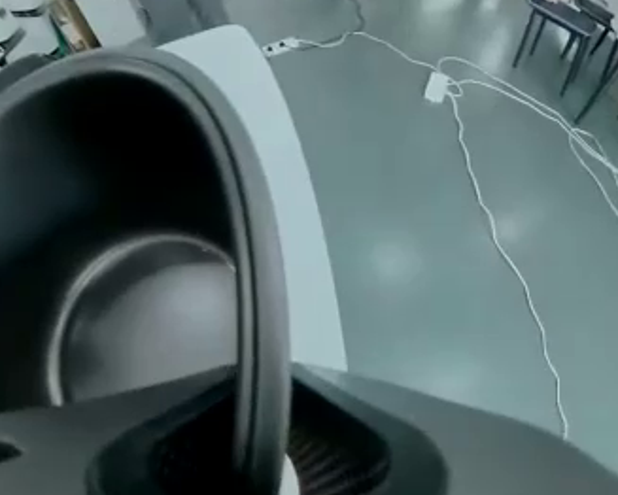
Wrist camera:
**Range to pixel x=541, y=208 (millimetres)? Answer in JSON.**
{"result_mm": 1002}

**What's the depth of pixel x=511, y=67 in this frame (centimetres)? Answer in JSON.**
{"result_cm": 137.6}

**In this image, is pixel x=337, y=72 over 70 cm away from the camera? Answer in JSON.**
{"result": true}

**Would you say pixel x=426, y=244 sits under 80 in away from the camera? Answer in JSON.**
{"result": true}

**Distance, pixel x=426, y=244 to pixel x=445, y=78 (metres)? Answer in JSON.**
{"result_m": 1.000}

